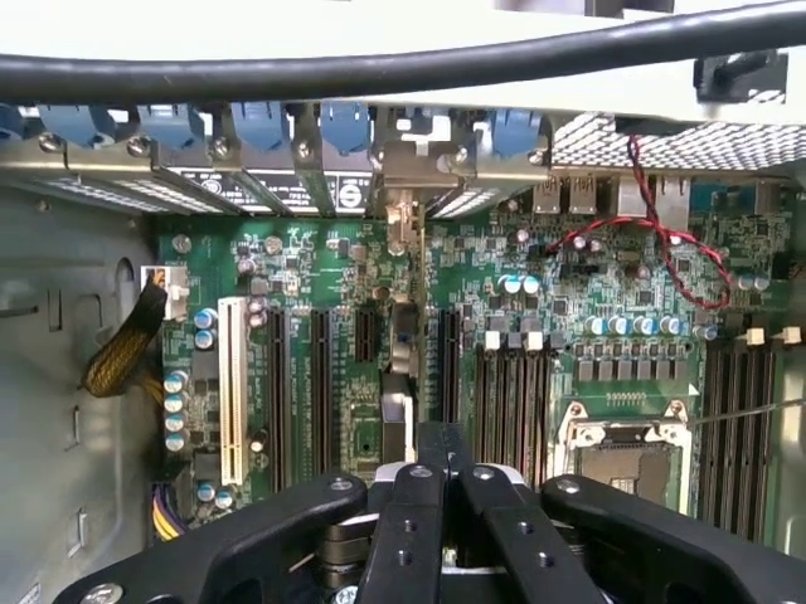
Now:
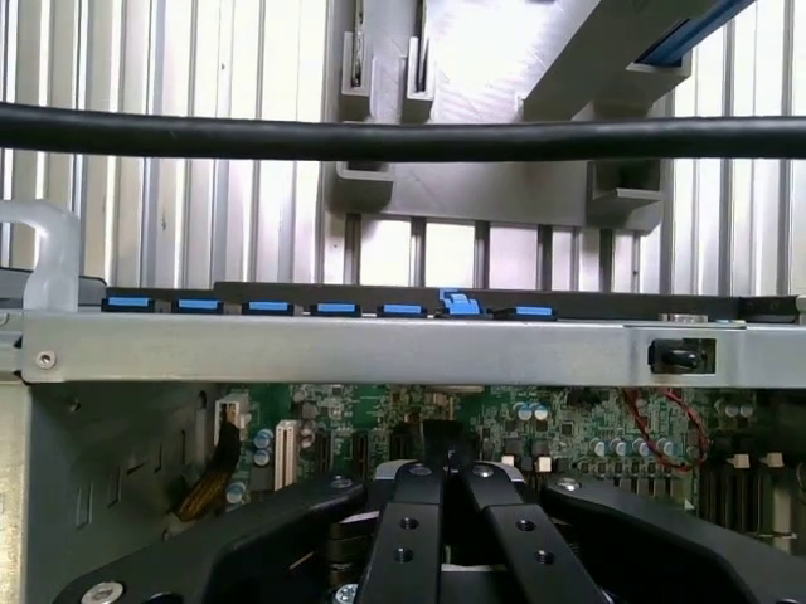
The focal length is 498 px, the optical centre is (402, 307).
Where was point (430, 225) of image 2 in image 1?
hidden
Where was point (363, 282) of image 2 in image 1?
hidden
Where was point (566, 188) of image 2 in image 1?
hidden
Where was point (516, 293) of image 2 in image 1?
hidden
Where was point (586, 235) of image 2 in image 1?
hidden
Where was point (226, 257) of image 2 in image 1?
hidden
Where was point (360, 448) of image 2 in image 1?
[320, 325]
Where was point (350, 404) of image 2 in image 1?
[308, 278]
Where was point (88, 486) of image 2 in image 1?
out of view
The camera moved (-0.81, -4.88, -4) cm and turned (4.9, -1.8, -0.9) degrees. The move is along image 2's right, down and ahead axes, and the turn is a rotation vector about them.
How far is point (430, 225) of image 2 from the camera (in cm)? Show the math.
In image 1: hidden, so can't triangulate
Depth by eye ≈ 30.4 cm
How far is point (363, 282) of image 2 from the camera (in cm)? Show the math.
In image 1: hidden, so can't triangulate
Depth by eye ≈ 29.8 cm
